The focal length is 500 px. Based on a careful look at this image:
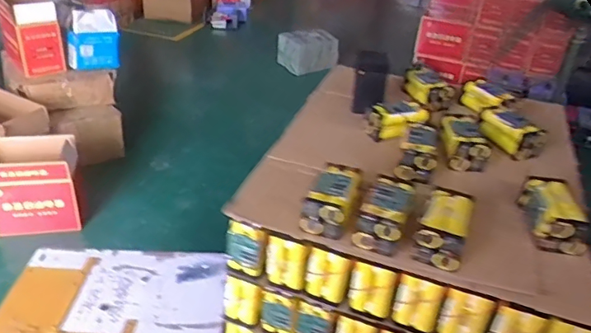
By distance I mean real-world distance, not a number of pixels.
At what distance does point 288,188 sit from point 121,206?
164.0cm

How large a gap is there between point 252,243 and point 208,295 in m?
0.485

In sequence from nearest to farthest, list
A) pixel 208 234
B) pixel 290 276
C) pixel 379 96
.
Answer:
pixel 290 276 < pixel 379 96 < pixel 208 234

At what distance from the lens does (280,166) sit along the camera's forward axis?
108.4cm

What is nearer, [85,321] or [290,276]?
[290,276]

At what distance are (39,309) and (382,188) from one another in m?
0.975

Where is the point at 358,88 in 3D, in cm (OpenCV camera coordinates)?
(16.3, -20.0, 128.8)

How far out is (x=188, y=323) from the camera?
1.309 m

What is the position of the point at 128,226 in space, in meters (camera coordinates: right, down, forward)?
(-0.776, 0.278, 2.332)

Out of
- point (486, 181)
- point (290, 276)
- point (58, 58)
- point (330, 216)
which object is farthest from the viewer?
point (58, 58)

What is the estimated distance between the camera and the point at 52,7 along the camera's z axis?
2.497 m

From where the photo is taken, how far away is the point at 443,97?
1.408m

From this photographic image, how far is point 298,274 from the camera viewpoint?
3.155 ft

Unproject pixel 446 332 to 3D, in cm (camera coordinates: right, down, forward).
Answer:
(27.1, 29.9, 91.3)

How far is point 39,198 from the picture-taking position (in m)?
2.193

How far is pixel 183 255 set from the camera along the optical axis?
1.505 meters

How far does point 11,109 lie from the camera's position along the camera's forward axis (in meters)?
2.464

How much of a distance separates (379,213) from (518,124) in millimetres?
542

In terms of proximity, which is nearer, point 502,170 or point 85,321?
point 502,170

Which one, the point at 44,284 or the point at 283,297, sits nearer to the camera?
the point at 283,297

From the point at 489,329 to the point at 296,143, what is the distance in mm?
563

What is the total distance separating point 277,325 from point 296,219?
0.264 m

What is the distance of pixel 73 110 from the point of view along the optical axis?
2593 mm
